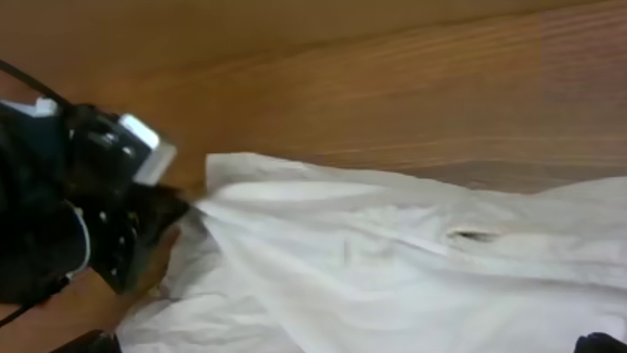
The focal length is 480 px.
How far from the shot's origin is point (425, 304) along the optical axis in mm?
377

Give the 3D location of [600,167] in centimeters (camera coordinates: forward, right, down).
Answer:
(36.7, 22.8, -0.7)

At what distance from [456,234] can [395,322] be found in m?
0.086

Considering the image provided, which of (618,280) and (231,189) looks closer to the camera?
(618,280)

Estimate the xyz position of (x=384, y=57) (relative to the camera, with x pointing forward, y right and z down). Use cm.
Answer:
(50.2, 7.5, -12.4)

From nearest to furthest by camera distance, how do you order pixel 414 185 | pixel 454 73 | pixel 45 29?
pixel 414 185 → pixel 454 73 → pixel 45 29

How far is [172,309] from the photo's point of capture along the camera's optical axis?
467 mm

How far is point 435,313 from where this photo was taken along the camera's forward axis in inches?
14.69

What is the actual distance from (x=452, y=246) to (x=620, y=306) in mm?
124

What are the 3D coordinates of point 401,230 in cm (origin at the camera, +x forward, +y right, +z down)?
(39.1, 7.2, 4.4)

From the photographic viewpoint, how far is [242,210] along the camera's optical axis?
47.0 centimetres

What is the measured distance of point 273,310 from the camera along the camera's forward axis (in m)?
0.417

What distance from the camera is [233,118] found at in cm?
56.3

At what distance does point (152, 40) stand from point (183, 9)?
8.7cm

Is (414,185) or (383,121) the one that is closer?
(414,185)

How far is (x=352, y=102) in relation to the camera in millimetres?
498

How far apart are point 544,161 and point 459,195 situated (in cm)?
7.5

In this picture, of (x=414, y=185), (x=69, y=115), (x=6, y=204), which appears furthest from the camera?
(x=414, y=185)

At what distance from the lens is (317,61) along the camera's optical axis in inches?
21.21

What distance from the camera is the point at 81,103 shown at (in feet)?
2.296

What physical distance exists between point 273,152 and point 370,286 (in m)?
0.191

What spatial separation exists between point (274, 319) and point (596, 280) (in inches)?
10.22
